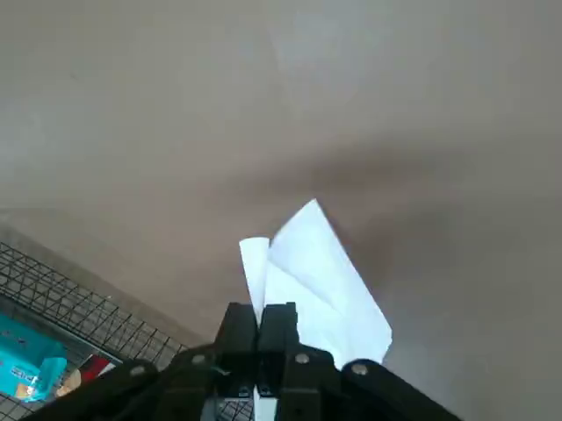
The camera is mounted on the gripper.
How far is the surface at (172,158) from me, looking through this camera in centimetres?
25.7 centimetres.
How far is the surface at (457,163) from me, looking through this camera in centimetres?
22.7 centimetres.
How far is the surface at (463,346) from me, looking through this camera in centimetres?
26.9 centimetres.
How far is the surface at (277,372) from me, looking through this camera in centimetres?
11.1 centimetres.
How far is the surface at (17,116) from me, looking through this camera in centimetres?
26.7 centimetres.
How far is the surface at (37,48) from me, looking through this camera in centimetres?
24.7 centimetres.
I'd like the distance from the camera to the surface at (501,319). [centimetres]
25.7 centimetres.
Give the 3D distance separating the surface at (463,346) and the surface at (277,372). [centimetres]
22.1 centimetres.
